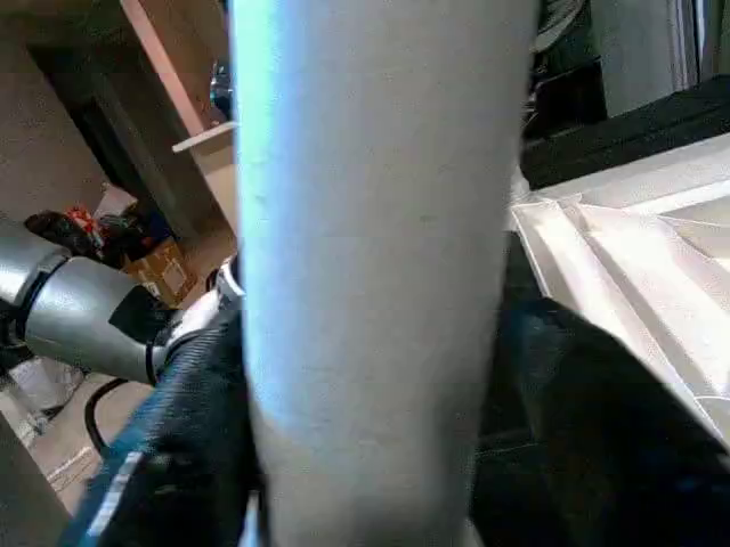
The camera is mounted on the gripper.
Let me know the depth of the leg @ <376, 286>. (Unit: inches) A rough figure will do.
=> The camera is 3 in from the leg @ <376, 286>.
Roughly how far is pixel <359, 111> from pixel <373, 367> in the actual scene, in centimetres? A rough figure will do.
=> Looks like 4 cm.
